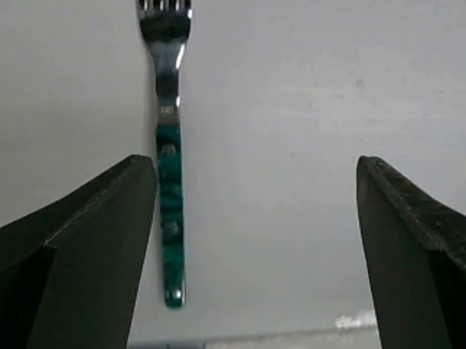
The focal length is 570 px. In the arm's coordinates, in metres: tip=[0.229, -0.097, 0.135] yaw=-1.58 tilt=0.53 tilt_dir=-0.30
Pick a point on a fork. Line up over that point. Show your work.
Fork: pixel (165, 13)
Where the gripper would land: (215, 38)
Offset right in the picture ≈ -0.023 m
Offset up in the picture ≈ 0.013 m
Picture right, in the arm's axes = (cos(yaw), sin(yaw)) = (cos(-1.58), sin(-1.58)) = (-0.009, -1.000)
Picture up, in the arm's axes = (-sin(yaw), cos(yaw)) = (1.000, -0.009)
Move = offset right × picture right + offset up × picture up = -0.023 × (-0.009, -1.000) + 0.013 × (1.000, -0.009) = (0.013, 0.023) m
New position = tip + move = (0.229, -0.097) + (0.013, 0.023) = (0.242, -0.074) m
Length of the move = √(0.013² + 0.023²) = 0.026 m
Lined up to begin with (within 0.02 m)? 0.026 ≥ 0.02, so no
